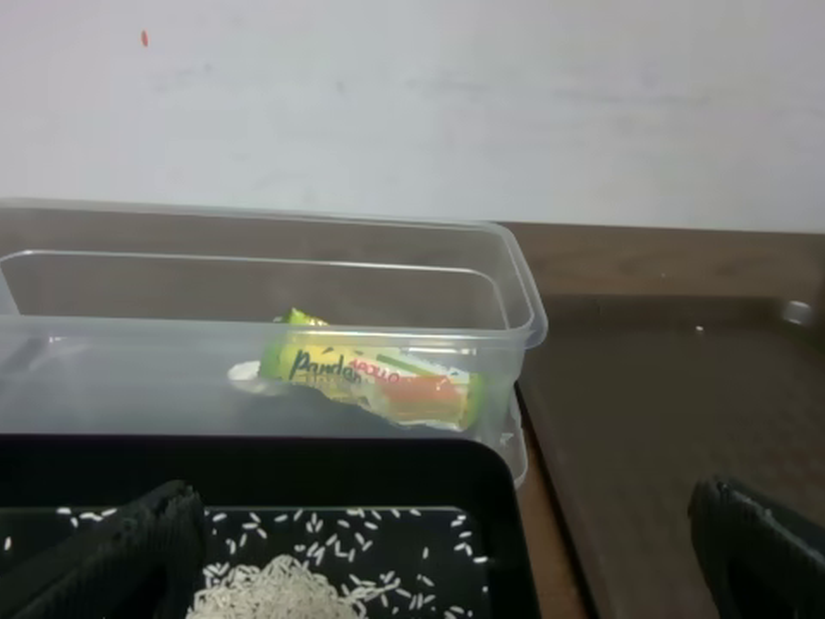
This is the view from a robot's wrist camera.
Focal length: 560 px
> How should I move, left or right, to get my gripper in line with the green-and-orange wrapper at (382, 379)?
Left for the green-and-orange wrapper at (382, 379).
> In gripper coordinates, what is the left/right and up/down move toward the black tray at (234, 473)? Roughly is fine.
Aligning the claw with the black tray at (234, 473) in the tool frame takes 10 cm to the left and 12 cm down.
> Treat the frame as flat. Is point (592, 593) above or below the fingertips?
Point (592, 593) appears below the fingertips in the frame.
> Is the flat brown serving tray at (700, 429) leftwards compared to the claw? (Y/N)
N
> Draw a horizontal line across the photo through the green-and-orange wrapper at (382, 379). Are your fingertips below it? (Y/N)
Y.
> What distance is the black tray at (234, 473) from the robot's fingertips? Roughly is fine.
21 cm in a straight line.
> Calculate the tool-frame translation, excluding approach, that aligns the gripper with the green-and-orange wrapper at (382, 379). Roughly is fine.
Shift 3 cm to the left and 7 cm down.
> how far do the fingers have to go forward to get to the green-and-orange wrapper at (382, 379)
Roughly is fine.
Still 15 cm.
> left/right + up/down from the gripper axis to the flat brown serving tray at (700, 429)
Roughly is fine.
The sideways and vertical offset from the gripper's axis to the flat brown serving tray at (700, 429) is 16 cm to the right and 15 cm down.
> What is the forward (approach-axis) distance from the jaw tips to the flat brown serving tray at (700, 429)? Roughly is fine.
21 cm.
